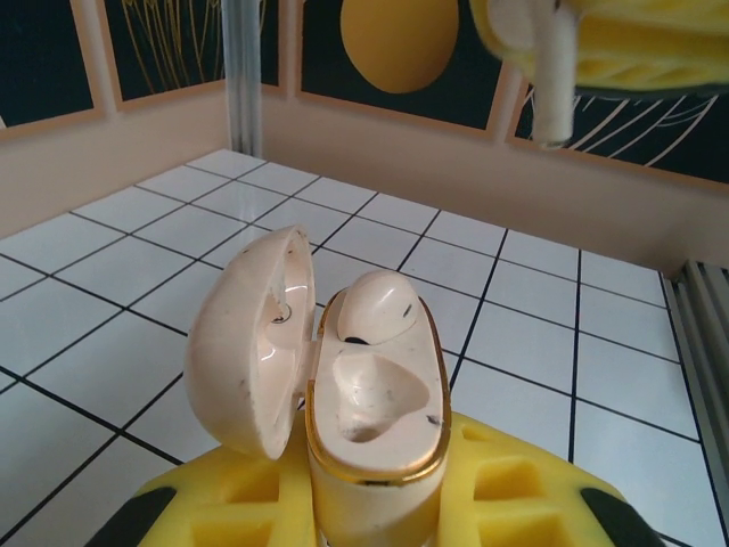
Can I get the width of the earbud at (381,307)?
15 millimetres
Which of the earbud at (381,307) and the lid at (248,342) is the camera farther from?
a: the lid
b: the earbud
b: the earbud
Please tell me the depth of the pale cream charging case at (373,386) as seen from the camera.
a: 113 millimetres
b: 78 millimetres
b: 78 millimetres
